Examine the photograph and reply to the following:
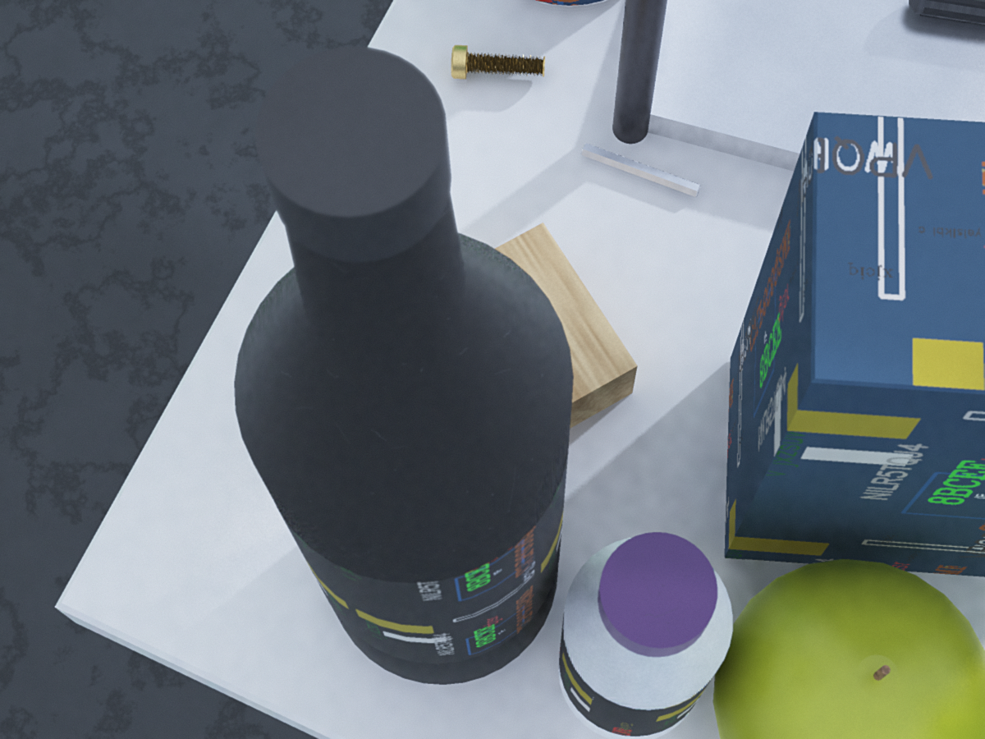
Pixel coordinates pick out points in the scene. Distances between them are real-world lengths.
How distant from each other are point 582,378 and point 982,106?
0.181 m

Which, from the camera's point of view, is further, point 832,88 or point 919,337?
point 832,88

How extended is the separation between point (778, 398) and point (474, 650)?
0.397ft

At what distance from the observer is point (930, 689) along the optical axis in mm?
444

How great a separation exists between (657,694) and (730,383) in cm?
15.0

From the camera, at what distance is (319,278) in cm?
27.5

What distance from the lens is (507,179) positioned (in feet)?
1.911

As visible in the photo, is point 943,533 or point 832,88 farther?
point 832,88

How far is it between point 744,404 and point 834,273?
0.425 feet

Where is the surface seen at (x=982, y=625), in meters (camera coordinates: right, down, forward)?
(0.160, 0.083, 0.523)

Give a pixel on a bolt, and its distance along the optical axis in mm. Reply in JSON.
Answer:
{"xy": [492, 63], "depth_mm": 590}

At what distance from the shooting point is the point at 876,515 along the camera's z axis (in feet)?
1.539

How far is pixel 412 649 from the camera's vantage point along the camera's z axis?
0.462 metres

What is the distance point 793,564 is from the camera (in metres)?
0.531

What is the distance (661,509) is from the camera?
0.539 meters

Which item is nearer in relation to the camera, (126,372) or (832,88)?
(832,88)

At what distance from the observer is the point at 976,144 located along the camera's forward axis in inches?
15.34

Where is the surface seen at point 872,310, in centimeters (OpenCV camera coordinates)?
(8.9, -1.4, 37.5)
